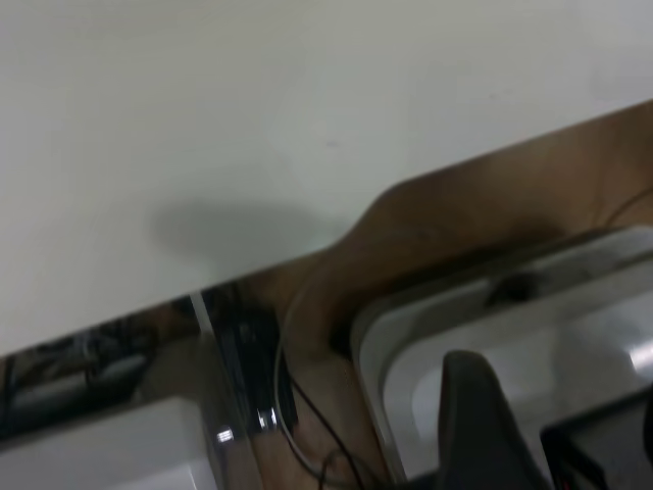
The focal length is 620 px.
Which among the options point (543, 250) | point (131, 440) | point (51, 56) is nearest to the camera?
point (51, 56)

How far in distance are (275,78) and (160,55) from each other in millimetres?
70

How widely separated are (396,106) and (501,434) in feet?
1.101

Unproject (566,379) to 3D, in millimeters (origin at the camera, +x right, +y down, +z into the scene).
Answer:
(301, 164, 815)

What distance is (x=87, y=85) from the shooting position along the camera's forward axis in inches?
14.91

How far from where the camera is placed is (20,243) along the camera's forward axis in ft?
1.253

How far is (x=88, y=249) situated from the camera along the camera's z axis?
0.387 meters

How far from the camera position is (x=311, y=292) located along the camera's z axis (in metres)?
1.242

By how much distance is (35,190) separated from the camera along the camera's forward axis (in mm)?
380

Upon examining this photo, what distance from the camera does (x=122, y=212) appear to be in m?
0.388

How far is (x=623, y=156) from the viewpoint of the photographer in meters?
1.336

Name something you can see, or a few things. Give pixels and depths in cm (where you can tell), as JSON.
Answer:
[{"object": "white casing", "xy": [572, 317], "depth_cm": 80.9}, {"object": "loose black cable", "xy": [321, 417]}]

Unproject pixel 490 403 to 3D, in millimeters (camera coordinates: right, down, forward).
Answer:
(25, 24, 101)

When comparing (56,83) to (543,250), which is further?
(543,250)

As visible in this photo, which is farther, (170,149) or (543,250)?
(543,250)

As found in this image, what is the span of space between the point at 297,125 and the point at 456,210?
908 millimetres

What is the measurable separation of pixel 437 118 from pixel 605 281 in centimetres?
54.0

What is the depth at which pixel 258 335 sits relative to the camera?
123.1 cm
